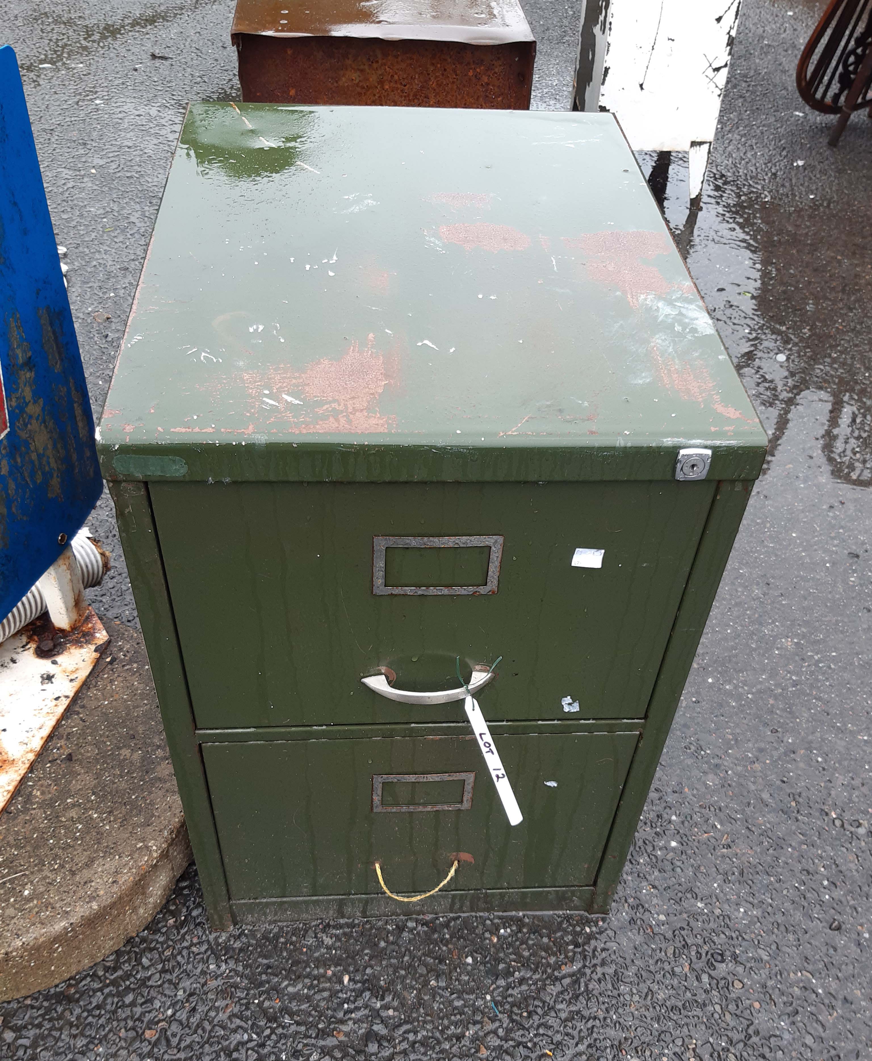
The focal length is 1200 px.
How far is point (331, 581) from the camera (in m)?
0.98
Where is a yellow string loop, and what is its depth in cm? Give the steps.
Pixel: (415, 896)
Edge pixels: (382, 888), (453, 875)
Span in the image = √((453 − 382)² + (888 − 875)²) = 72 px
Physical span ≈ 7.8 cm
Distance from the camera = focal length × physical span ÷ span in the image = 1200 × 7.8 ÷ 72 = 130.0 cm
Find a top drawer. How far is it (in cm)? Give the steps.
Pixel: (342, 630)
Edge pixels: (172, 601), (681, 588)
Span in the image = √((681 − 172)² + (601 − 588)²) = 509 px
Physical span ≈ 42.2 cm
Distance from the camera = focal length × physical span ÷ span in the image = 1200 × 42.2 ÷ 509 = 99.5 cm
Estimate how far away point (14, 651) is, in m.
1.47
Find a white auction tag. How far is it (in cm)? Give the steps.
Pixel: (493, 761)
Edge pixels: (468, 696), (518, 824)
Span in the image = √((518 − 468)² + (824 − 696)²) = 137 px
Physical span ≈ 12.2 cm
Distance from the camera = focal length × physical span ÷ span in the image = 1200 × 12.2 ÷ 137 = 106.9 cm
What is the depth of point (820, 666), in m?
1.67
